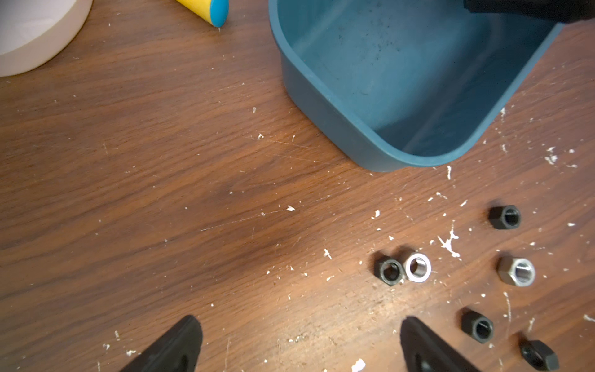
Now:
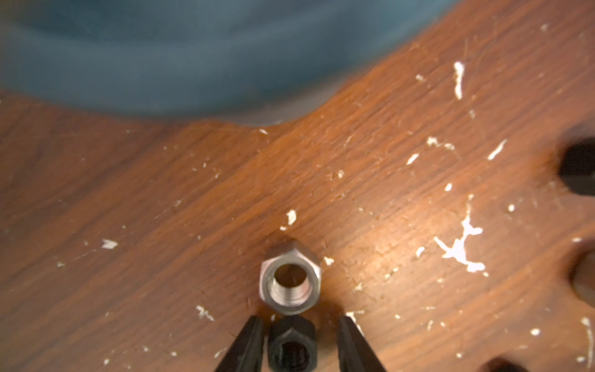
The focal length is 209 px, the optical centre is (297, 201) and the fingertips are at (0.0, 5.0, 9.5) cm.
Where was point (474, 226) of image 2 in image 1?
[455, 235]
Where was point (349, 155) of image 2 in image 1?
[405, 192]
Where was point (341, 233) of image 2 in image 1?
[398, 225]
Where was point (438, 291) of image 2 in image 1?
[439, 263]
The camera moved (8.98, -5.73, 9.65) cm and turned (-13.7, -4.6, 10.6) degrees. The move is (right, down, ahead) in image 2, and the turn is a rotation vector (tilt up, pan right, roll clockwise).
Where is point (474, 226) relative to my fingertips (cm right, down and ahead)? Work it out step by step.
Same point in image 1: (455, 235)
Lens distortion: small
With the camera's turn undone = (455, 235) rotated by (13.7, 4.6, -10.6) degrees = (483, 152)
Disparity in y = 152 − 226 = -74 px
Pixels from centre = 152 − 201 = -49 px
Depth = (focal length × move down − pixels from centre × move ahead) ÷ disparity = (209 × (-5.73) − (-49) × 9.65) ÷ (-74) = (-1197.57 − (-472.85)) ÷ (-74) = -724.72 ÷ (-74) = 9.8 cm
Right of the camera ≈ 8.3 cm
Down from the camera ≈ 1.0 cm
Offset = (right, down, depth) − fingertips = (8.3, 1.0, 9.8) − (0.0, 5.0, 9.5) = (8.3, -4.0, 0.3) cm
Would the fingertips close on that exact spot? no
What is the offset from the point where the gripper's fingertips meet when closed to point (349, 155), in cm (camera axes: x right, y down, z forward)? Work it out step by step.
Same point in image 1: (405, 192)
Lens distortion: small
With the camera's turn undone = (405, 192) rotated by (13.7, 4.6, -10.6) degrees = (425, 115)
Disparity in x = 425 − 349 = 76 px
Pixels from centre = 425 − 297 = 128 px
Depth = (focal length × move right − pixels from centre × move ahead) ÷ disparity = (209 × 8.98 − 128 × 9.65) ÷ 76 = (1876.82 − 1235.2) ÷ 76 = 641.62 ÷ 76 = 8.4 cm
Right of the camera = (x − centre x) × depth ÷ focal length = (349 − 297) × 8.4 ÷ 209 = 2.1 cm
Down from the camera = (y − centre y) × depth ÷ focal length = (155 − 201) × 8.4 ÷ 209 = -1.8 cm
Offset = (right, down, depth) − fingertips = (2.1, -1.8, 8.4) − (0.0, 5.0, 9.5) = (2.1, -6.8, -1.1) cm
Would the fingertips close on that exact spot? no
